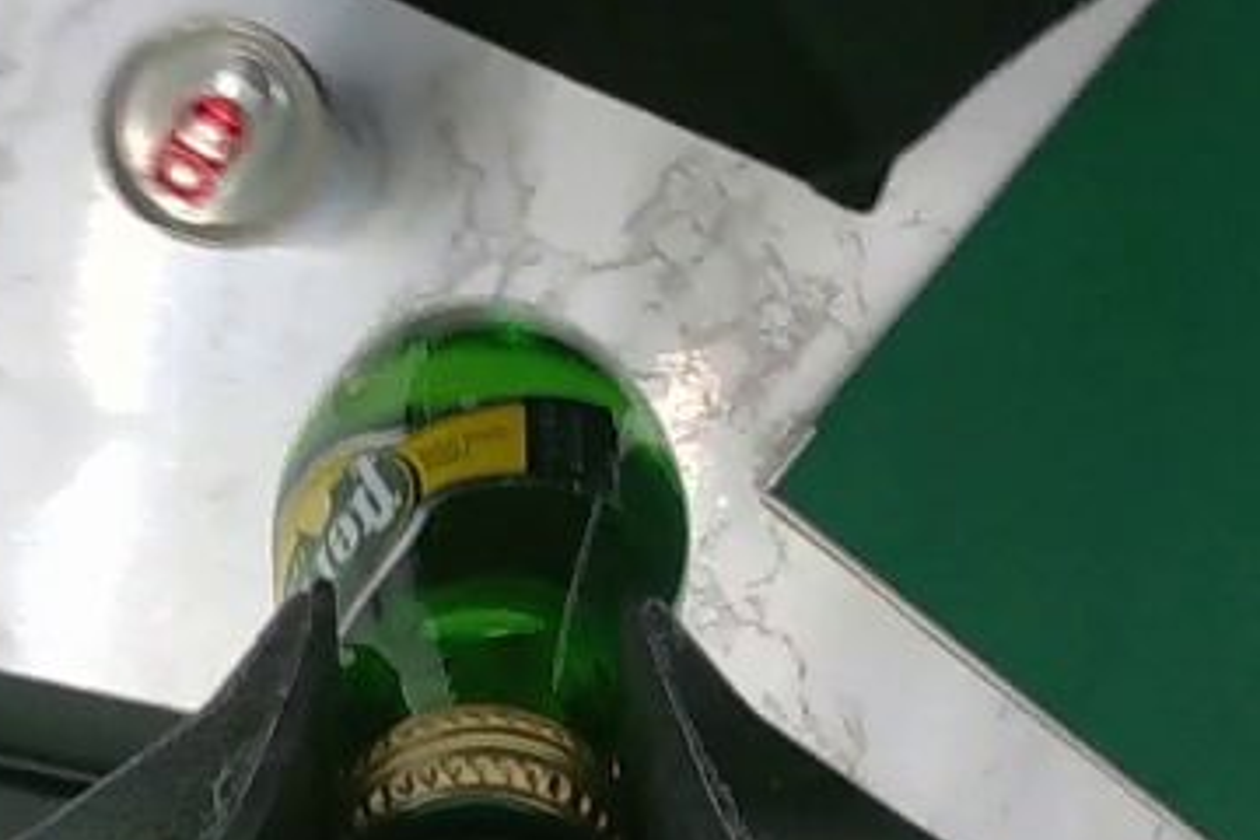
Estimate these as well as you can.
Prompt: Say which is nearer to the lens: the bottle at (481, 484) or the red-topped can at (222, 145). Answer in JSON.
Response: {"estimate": "bottle"}

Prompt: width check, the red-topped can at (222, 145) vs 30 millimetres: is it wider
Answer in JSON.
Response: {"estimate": true}

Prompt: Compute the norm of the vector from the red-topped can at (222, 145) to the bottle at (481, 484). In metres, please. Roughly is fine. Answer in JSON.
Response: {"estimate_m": 0.17}

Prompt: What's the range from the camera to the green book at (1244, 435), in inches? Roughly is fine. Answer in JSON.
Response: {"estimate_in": 16}

